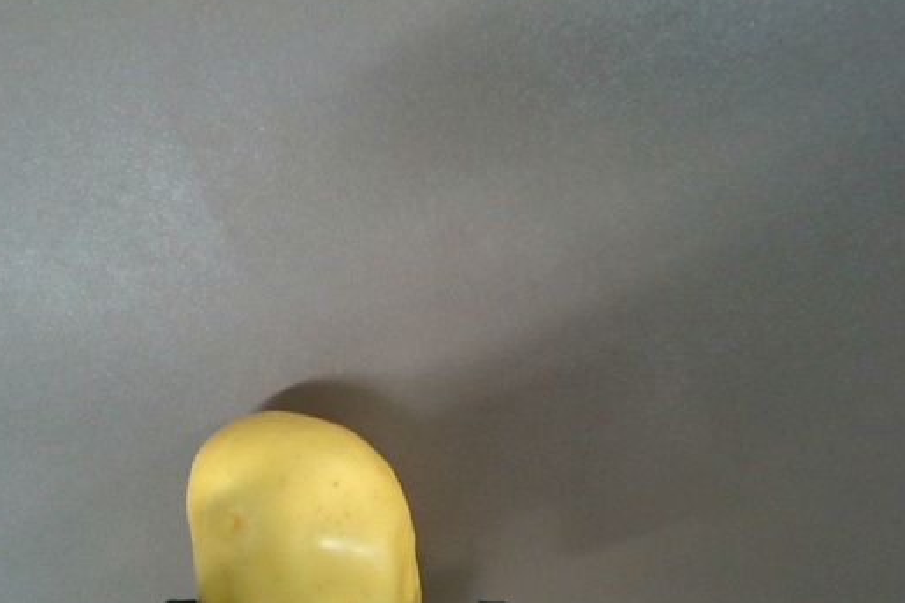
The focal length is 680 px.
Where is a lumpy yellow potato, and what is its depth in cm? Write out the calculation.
Location: (297, 512)
Edges: (200, 596), (418, 576)
Size in pixels = √((418 - 200)² + (596 - 576)²) = 219 px
Actual size ≈ 5.1 cm
Distance = focal length × actual size / size in pixels = 680 × 5.1 / 219 = 15.8 cm
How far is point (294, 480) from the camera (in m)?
0.15
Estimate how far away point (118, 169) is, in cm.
16.9
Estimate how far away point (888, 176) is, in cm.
15.4
